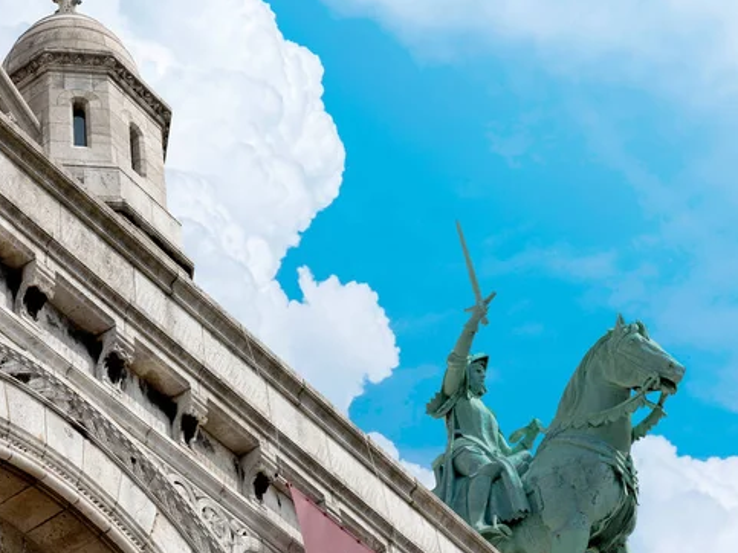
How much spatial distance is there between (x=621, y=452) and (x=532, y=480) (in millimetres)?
1280

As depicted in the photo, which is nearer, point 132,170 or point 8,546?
point 8,546

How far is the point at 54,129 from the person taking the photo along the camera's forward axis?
2413 centimetres

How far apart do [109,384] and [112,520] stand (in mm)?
1237

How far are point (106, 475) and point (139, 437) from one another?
0.73 meters

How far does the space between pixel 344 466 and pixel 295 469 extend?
934mm

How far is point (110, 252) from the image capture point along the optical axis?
56.4 ft

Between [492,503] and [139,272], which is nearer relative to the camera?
[139,272]

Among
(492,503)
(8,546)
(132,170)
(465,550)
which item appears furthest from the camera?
(492,503)

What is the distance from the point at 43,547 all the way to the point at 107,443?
93 cm

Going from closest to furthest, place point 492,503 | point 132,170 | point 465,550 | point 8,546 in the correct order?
1. point 8,546
2. point 465,550
3. point 132,170
4. point 492,503

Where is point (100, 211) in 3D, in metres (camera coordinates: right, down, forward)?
(-2.24, -0.54, 17.14)

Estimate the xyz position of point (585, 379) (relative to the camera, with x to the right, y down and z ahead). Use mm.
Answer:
(3042, 1446, 28866)

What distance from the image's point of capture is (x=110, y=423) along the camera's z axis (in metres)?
16.1

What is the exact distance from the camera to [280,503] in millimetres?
17842

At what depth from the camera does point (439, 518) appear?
20182 mm

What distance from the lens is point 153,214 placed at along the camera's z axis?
2331cm

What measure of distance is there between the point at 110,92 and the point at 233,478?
8.52 m

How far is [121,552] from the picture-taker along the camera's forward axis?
1581cm

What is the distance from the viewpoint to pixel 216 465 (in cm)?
1737

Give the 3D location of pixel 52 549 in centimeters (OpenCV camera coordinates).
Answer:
(-243, 210, 1579)

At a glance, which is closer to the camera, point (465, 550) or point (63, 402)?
point (63, 402)

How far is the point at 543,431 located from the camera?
101ft
